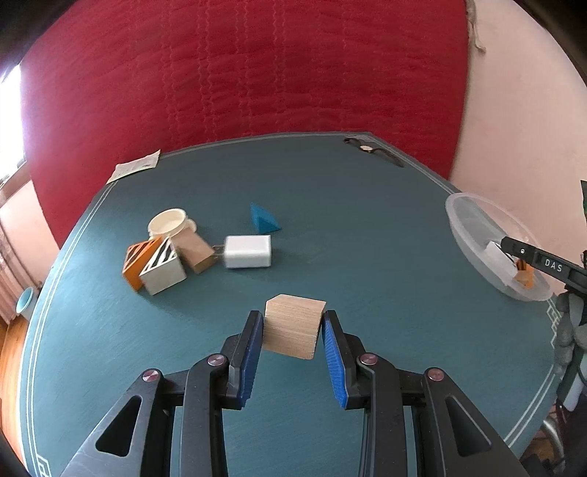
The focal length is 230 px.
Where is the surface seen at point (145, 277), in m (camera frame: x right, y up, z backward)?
(-0.138, -0.018, -0.175)

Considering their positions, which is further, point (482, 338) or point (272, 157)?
point (272, 157)

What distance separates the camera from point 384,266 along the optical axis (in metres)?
0.23

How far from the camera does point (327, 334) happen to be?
0.352 ft

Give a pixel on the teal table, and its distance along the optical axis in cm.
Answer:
[367, 228], 27.2 cm

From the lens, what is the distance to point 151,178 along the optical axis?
38.9cm

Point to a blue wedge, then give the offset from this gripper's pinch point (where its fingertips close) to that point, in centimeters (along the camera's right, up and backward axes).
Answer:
(264, 219), offset (-3.3, 7.8, -11.5)

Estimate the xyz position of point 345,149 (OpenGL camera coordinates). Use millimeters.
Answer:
(117, 256, -481)

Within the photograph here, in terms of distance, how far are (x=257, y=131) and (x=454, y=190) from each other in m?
0.52

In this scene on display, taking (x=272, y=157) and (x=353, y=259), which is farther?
(x=272, y=157)

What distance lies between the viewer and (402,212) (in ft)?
0.99

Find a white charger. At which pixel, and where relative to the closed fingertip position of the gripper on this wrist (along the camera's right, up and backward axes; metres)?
(248, 251), offset (-0.043, 0.041, -0.077)

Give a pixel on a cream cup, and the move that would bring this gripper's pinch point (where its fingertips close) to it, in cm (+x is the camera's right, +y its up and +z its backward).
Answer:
(169,222), offset (-15.3, 7.9, -11.3)

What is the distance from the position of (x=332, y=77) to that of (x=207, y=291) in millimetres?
649

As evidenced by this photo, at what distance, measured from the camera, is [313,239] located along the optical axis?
0.26m

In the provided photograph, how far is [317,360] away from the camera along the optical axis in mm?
159

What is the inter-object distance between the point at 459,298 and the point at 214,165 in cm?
46.4

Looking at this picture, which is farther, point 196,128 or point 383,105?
point 383,105

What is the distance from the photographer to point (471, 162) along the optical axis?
703 mm

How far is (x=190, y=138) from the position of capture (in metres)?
0.51

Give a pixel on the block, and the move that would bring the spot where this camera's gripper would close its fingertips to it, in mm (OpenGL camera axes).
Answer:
(294, 328), offset (0, -2, 15)

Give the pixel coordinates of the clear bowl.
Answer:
[466,217]

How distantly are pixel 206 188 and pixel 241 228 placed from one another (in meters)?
0.14
